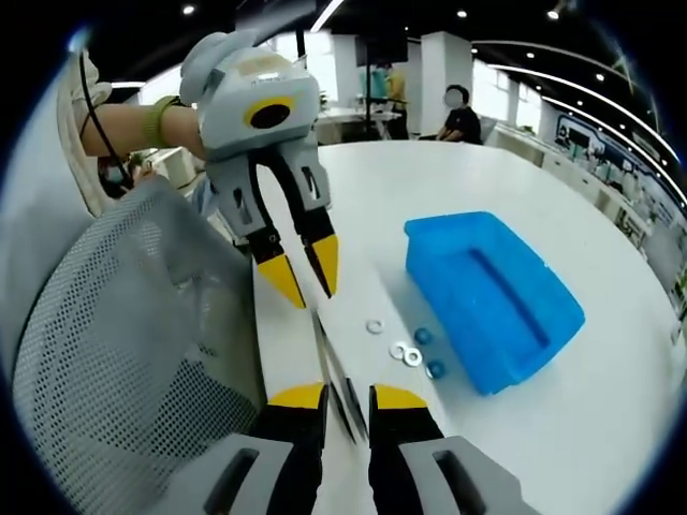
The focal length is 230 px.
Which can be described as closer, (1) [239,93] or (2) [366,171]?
(1) [239,93]

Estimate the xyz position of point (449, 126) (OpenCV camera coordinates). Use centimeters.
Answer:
(99.2, -143.7, 168.7)

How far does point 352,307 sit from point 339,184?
0.289m

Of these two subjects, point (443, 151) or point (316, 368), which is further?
point (443, 151)

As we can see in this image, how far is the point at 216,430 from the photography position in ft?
0.420

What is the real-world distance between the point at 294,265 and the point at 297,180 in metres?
0.117

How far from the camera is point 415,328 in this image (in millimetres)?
186

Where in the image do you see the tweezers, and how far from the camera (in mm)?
(334, 370), 163 mm

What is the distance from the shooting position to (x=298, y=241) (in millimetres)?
280

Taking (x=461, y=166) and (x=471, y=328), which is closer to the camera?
(x=471, y=328)

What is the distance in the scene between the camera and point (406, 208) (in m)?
0.332

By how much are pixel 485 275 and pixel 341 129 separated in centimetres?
277.1

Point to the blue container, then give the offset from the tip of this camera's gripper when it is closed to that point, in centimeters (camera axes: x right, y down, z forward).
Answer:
(494,295), offset (15.1, -4.0, 7.6)

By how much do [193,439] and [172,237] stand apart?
0.182 meters

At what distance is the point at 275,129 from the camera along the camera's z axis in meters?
0.114

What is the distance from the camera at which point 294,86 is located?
8.8 centimetres

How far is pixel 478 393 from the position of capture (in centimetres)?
13.8

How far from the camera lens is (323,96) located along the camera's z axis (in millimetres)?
2342

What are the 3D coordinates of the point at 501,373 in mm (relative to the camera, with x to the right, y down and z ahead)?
(99, 64, 110)
